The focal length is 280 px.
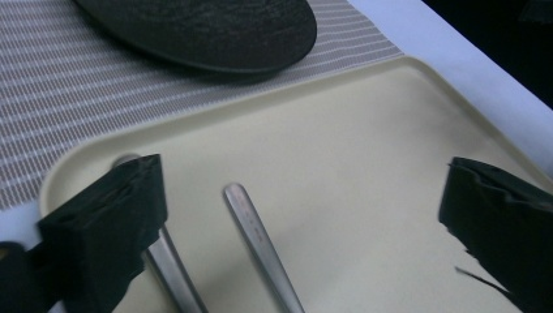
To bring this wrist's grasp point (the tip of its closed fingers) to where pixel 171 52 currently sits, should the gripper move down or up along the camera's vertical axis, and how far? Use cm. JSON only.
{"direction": "up", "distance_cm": 7.6}

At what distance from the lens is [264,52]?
0.762 ft

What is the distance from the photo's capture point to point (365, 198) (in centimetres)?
20.0

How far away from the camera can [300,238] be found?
0.166m

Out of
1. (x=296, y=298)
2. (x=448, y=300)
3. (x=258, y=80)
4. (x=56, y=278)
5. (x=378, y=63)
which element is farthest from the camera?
(x=378, y=63)

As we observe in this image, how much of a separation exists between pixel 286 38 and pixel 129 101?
0.145 metres

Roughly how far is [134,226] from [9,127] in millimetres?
130

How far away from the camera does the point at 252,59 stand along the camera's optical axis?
0.219m

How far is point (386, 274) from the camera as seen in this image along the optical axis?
0.173 meters

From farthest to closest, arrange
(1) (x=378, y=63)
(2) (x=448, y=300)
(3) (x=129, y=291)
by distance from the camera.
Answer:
1. (1) (x=378, y=63)
2. (2) (x=448, y=300)
3. (3) (x=129, y=291)

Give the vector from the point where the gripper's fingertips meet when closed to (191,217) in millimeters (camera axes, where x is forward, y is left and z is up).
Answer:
(36, 55, -24)

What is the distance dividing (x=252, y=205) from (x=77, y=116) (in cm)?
11.2

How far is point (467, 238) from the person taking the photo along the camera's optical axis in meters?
0.076

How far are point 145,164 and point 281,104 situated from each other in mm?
152

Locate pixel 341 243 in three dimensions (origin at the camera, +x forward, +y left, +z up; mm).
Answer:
(174, -39, -53)

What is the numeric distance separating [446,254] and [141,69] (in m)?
0.251

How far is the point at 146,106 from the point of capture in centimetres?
18.1

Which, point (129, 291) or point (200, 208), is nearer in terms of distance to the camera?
point (129, 291)

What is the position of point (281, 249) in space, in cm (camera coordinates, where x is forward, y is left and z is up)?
(15.7, -0.2, -5.2)

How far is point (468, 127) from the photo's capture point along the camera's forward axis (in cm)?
31.0

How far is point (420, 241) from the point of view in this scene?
0.197 m

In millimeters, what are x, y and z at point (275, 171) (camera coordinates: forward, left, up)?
(185, 1, -9)

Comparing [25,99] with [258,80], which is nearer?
[25,99]

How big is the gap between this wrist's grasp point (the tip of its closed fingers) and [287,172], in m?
0.075

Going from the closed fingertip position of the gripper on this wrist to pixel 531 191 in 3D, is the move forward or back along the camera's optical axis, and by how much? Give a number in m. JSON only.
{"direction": "back", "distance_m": 0.046}

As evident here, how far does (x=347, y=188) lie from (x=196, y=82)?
0.133m

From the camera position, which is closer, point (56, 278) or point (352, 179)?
point (56, 278)
